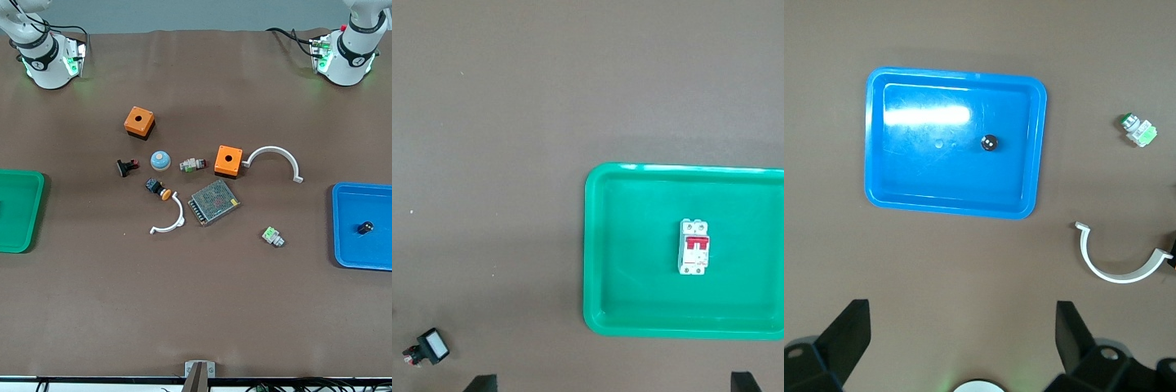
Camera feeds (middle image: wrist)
how far forward must the claw go to be level with the breaker seen at (697, 248)
Report lengths in inches. Round it. 15
Relative to my fingertips, how far to the side is the breaker seen at (697, 248) in inches? Round it. 4 right
